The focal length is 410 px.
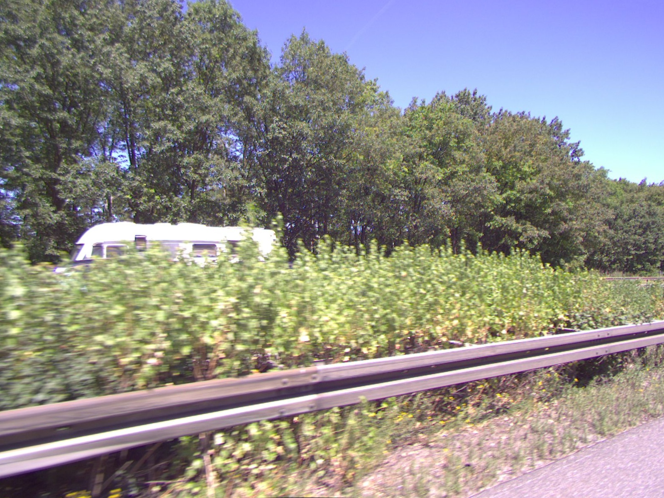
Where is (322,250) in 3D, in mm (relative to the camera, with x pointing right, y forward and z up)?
(-105, 4197, -11)

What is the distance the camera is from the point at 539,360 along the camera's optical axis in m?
4.23

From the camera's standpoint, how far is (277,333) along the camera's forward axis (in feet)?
9.52

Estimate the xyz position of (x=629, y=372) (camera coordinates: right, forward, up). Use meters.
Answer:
(3.67, 5.25, -1.47)

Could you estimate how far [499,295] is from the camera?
4.80 m

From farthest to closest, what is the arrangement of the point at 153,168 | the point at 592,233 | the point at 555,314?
the point at 592,233
the point at 153,168
the point at 555,314

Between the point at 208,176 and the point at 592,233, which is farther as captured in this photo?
the point at 592,233

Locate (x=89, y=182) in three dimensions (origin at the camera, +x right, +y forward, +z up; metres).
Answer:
(-13.85, 22.67, 3.67)

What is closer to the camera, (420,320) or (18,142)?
(420,320)

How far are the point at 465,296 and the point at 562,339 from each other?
1.23 m

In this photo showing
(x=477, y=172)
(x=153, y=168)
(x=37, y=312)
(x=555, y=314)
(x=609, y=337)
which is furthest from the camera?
(x=477, y=172)

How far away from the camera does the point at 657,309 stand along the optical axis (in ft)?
21.0

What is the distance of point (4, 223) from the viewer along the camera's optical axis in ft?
86.0

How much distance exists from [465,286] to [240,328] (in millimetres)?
2634

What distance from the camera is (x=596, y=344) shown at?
16.1 ft

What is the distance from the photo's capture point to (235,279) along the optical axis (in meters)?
2.77

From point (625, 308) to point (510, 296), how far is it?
2.64 metres

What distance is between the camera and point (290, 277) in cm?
291

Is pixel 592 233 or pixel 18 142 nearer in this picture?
pixel 18 142

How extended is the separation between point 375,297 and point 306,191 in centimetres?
2785

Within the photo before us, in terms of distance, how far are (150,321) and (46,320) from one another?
0.59m

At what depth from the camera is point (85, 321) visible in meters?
2.58

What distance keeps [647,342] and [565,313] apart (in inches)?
93.7
